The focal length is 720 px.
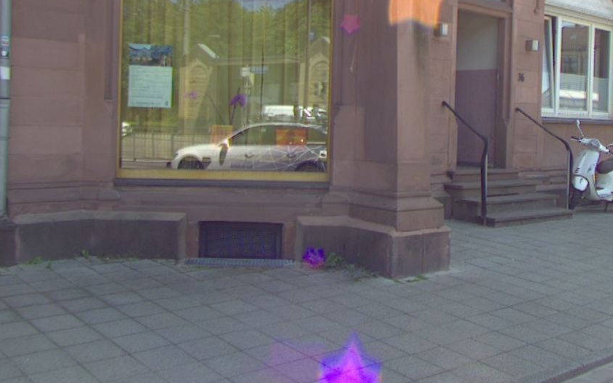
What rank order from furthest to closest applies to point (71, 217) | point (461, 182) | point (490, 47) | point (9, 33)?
point (490, 47) → point (461, 182) → point (71, 217) → point (9, 33)

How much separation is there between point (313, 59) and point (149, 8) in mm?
1778

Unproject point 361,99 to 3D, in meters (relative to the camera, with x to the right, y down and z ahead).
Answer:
(0.54, -0.86, 6.92)

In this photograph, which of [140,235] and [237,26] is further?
[237,26]

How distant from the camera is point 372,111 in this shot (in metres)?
6.82

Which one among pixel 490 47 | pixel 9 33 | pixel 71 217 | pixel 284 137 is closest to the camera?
pixel 9 33

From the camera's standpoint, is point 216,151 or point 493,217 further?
point 493,217

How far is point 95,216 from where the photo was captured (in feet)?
22.1

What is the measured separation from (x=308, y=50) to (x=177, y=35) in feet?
4.54

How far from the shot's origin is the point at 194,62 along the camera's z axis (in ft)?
24.8

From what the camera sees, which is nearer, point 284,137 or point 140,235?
point 140,235

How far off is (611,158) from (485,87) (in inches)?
92.6

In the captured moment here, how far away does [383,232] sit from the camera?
6.53m

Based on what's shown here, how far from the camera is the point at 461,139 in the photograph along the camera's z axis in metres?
11.8

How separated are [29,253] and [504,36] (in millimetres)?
7613

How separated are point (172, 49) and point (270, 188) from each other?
1653 mm

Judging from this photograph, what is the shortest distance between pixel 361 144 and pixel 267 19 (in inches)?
67.7

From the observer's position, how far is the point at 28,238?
6.39 meters

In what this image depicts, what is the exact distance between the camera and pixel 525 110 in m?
11.1

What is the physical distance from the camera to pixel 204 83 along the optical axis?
7545 millimetres

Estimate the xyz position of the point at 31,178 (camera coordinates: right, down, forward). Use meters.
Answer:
(-2.46, -0.12, 6.56)

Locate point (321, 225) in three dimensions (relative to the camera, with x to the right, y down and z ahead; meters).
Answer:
(0.14, 0.31, 6.85)

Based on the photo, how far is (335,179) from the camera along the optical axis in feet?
23.1
